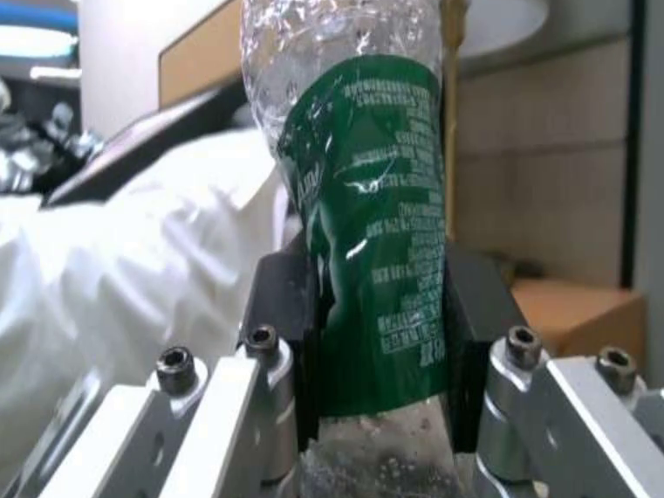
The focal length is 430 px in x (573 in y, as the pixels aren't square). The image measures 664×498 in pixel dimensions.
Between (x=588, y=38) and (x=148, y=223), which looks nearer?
(x=148, y=223)

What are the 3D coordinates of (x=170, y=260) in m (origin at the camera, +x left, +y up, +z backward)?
(0.191, -0.010, -0.502)

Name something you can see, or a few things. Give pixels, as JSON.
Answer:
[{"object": "green label", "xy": [360, 223]}]

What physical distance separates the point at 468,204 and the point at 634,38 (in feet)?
1.117

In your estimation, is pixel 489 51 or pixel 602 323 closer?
pixel 602 323

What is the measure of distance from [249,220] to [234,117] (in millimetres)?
195

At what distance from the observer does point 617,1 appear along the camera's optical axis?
0.650 meters

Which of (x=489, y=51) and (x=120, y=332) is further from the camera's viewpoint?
(x=489, y=51)

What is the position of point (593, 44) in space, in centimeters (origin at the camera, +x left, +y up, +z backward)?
(-41.9, 24.6, -67.5)

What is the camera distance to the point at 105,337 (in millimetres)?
465

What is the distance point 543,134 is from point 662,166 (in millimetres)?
180

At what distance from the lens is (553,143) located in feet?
2.417

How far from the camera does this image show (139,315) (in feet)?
1.588

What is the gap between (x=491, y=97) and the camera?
81.5 centimetres

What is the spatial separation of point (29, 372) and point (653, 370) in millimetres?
844

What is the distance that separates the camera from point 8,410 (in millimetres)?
415

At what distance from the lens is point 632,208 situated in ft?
2.173

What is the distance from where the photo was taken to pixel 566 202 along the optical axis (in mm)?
729
